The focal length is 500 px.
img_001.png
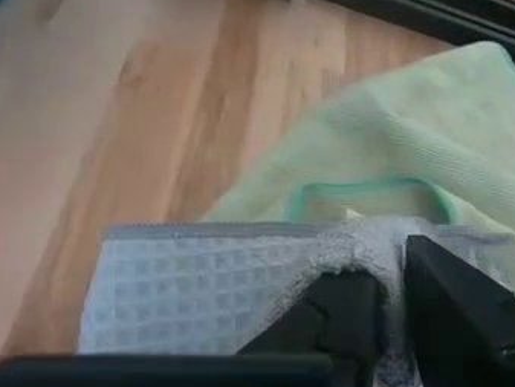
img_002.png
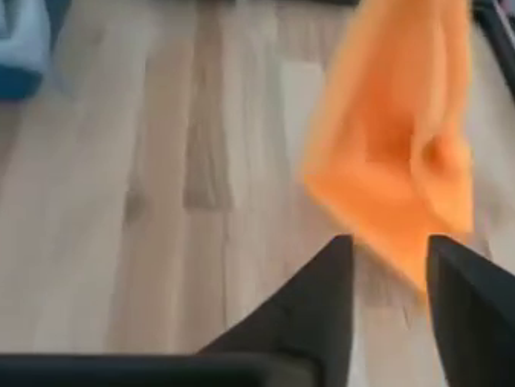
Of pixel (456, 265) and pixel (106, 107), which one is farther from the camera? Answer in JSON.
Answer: {"value": "pixel (106, 107)"}
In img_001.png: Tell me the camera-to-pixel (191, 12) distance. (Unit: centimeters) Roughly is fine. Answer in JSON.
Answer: {"value_cm": 33}
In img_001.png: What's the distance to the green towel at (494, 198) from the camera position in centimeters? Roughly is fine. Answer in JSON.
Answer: {"value_cm": 27}
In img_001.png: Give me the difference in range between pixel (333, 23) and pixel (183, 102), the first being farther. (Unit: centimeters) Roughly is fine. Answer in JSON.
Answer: {"value_cm": 7}
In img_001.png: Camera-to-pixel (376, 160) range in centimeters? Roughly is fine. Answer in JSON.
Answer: {"value_cm": 28}
